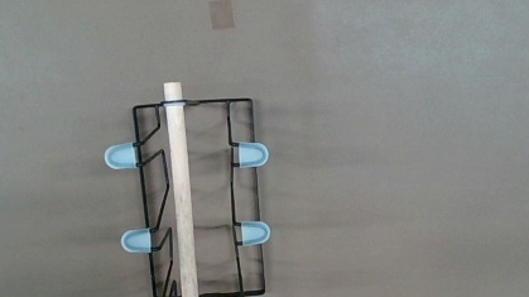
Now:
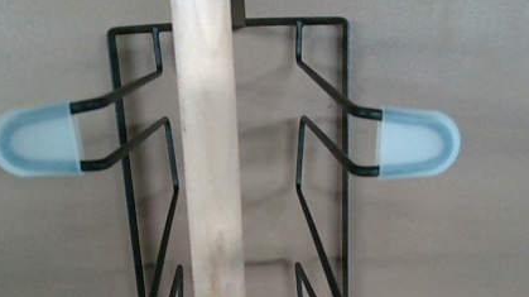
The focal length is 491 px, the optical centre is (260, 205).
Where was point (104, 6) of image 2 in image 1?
[130, 92]
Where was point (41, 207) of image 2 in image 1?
[93, 197]
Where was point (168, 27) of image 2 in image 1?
[163, 102]
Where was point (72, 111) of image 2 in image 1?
[130, 146]
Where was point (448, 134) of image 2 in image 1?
[264, 153]
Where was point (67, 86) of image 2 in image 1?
[110, 132]
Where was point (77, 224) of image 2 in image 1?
[113, 206]
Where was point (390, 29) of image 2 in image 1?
[278, 102]
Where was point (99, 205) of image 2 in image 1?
[125, 196]
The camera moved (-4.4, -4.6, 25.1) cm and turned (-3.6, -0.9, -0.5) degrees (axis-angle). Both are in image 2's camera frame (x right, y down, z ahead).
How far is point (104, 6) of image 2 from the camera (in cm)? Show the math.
Same point in image 1: (130, 92)
Lens distortion: small
Without the rotation = (130, 92) rotated by (3.6, 0.9, 0.5) degrees = (137, 58)
Disparity in y = 58 − 6 = 52 px
Pixels from centre = 58 − 205 = -147 px
Depth = (focal length × move down − pixels from centre × move ahead) / disparity = (491 × (-4.6) − (-147) × 25.1) / 52 = (-2258.6 − (-3689.7)) / 52 = 1431.1 / 52 = 27.5 cm
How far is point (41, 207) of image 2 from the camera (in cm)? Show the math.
Same point in image 1: (93, 197)
Lens distortion: small
Without the rotation = (93, 197) rotated by (3.6, 0.9, 0.5) degrees = (101, 165)
Disparity in x = 101 − 41 = 60 px
Pixels from centre = 101 − 260 = -159 px
Depth = (focal length × move right − pixels from centre × move ahead) / disparity = (491 × (-4.4) − (-159) × 25.1) / 60 = (-2160.4 − (-3990.9)) / 60 = 1830.5 / 60 = 30.5 cm
